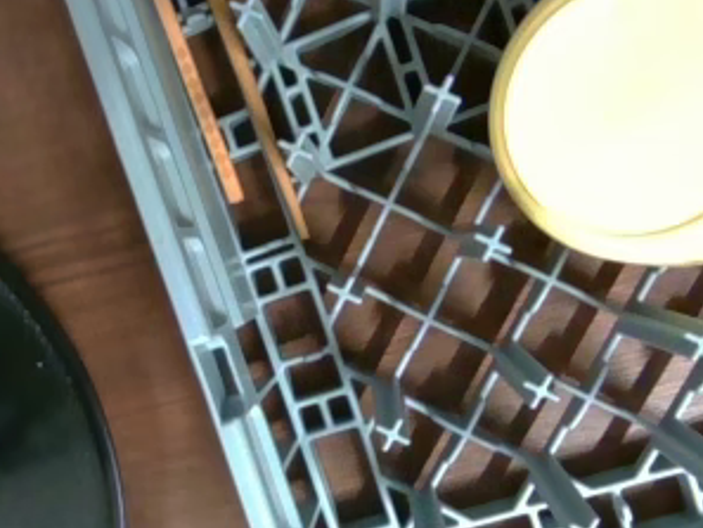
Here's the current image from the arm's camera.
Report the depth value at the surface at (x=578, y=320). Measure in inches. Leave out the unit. 14.3
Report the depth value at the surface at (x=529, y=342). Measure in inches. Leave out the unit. 14.4
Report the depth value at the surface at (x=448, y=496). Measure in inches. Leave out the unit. 14.5
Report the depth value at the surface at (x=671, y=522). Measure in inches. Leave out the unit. 14.2
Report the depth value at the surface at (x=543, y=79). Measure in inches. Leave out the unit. 10.8
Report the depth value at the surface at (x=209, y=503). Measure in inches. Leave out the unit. 14.8
